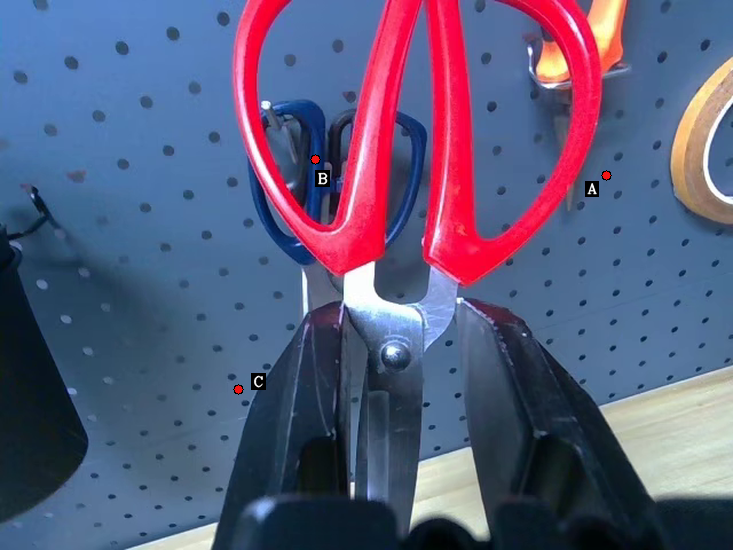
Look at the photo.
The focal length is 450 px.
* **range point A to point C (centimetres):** 27.1
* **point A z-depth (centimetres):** 26.8
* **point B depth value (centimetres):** 20.5
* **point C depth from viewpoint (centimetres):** 30.7
